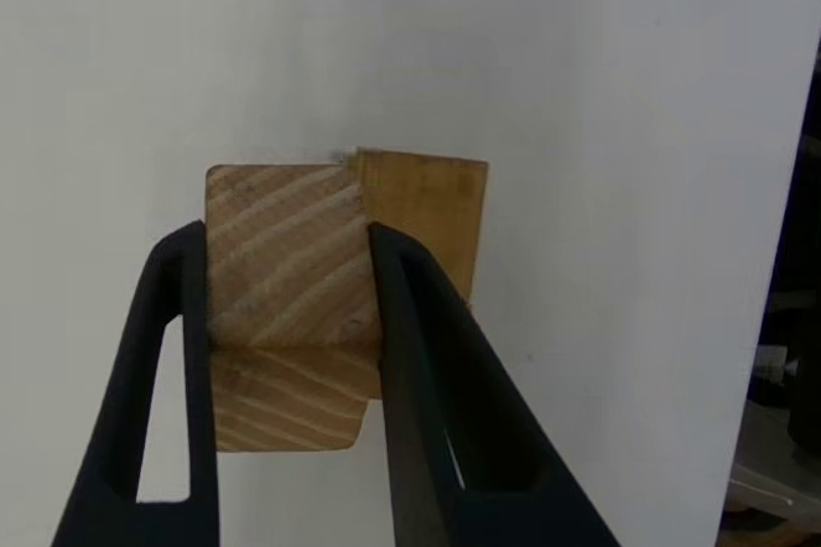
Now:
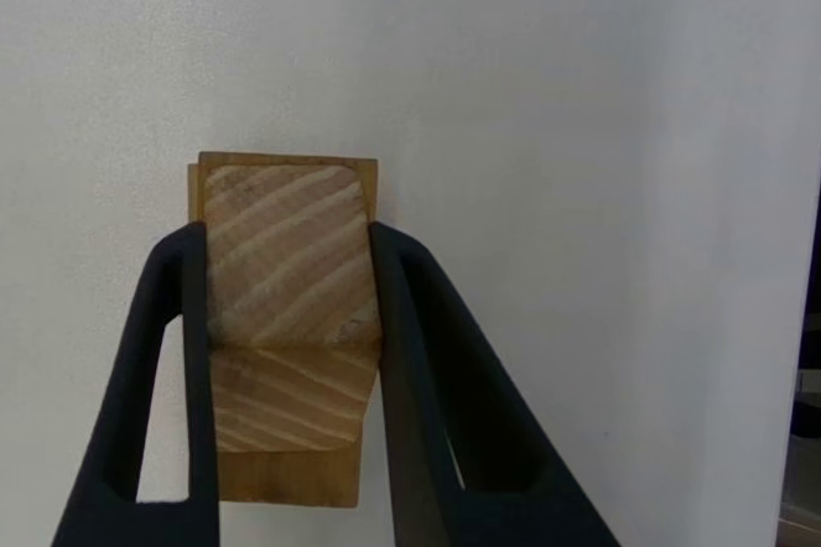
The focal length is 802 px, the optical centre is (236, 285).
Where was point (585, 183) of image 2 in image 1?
[624, 199]
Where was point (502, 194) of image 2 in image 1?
[564, 203]
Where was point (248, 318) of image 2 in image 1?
moved
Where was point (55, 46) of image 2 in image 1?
[244, 72]
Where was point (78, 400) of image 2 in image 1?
hidden
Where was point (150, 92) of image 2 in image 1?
[313, 111]
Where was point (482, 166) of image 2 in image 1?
[552, 182]
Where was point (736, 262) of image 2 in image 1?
[726, 262]
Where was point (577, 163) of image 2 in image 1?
[620, 184]
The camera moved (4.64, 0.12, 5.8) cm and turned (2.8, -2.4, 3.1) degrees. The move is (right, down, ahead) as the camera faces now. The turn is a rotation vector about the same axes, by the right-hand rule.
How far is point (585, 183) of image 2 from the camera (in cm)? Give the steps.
In image 1: (624, 199)
Lens distortion: small
With the camera's turn undone = (624, 199) rotated by (-2.8, 2.4, -3.1) degrees = (660, 215)
Parallax in x = 660 - 585 = 75 px
Pixels from centre = 660 - 236 = 424 px
Depth = (focal length · move right - pixels from centre · move ahead) / parallax = (802 · 4.64 - 424 · 5.8) / 75 = (3721.28 - 2459.2) / 75 = 1262.08 / 75 = 16.8 cm
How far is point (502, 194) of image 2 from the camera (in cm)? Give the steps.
In image 1: (564, 203)
Lens distortion: small
With the camera's turn undone = (564, 203) rotated by (-2.8, 2.4, -3.1) degrees = (598, 223)
Parallax in x = 598 - 502 = 96 px
Pixels from centre = 598 - 236 = 362 px
Depth = (focal length · move right - pixels from centre · move ahead) / parallax = (802 · 4.64 - 362 · 5.8) / 96 = (3721.28 - 2099.6) / 96 = 1621.68 / 96 = 16.9 cm
